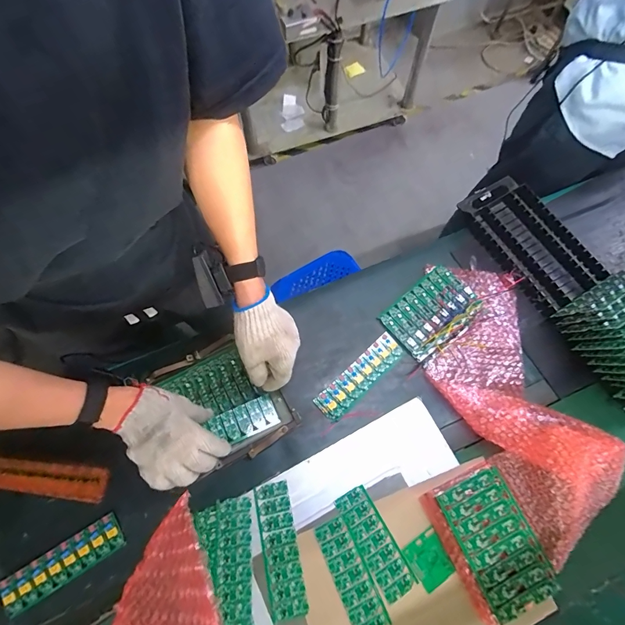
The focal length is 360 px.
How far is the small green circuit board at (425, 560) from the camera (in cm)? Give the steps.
Edge pixels: (414, 538), (444, 581)
Physical size ≈ 7.2 cm
Size in the image = √((444 - 414)² + (581 - 538)²) = 52 px
Depth = focal length × physical size / size in the image = 360 × 7.2 / 52 = 49.8 cm
